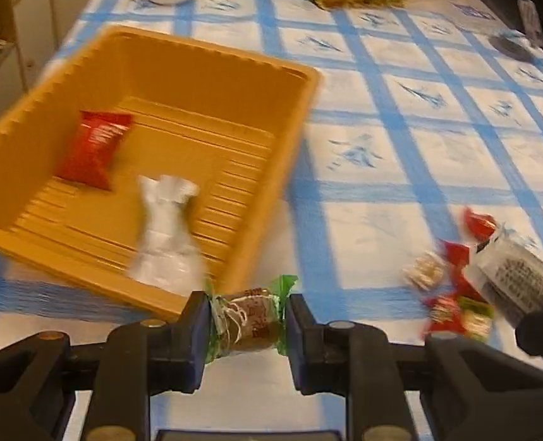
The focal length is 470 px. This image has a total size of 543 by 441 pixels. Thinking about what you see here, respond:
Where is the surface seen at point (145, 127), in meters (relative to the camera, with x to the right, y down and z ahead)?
(-0.115, -0.085, 0.416)

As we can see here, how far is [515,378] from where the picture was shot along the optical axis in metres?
0.077

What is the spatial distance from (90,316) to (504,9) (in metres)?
1.245

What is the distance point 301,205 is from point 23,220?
21.9cm

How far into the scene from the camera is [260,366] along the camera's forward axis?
278mm

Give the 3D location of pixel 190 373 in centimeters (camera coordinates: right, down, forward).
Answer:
(-1.7, 3.3, 9.6)

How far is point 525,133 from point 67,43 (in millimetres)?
575

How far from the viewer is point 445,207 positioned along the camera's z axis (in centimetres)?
39.8

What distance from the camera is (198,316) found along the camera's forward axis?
118 mm

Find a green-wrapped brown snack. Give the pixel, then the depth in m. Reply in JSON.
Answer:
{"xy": [253, 320], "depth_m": 0.145}

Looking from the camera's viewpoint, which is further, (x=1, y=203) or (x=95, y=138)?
(x=95, y=138)

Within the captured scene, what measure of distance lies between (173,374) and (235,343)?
1.90 inches

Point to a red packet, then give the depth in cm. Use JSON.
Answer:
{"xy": [93, 157], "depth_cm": 34.2}

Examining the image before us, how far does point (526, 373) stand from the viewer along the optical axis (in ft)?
0.249

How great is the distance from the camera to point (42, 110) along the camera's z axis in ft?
1.086

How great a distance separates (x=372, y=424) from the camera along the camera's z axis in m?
0.066

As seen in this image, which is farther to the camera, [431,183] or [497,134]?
[497,134]

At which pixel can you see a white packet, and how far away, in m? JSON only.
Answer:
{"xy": [164, 235], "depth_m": 0.300}

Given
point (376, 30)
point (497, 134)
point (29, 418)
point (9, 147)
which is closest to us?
point (29, 418)

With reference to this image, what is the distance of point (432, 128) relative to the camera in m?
0.482
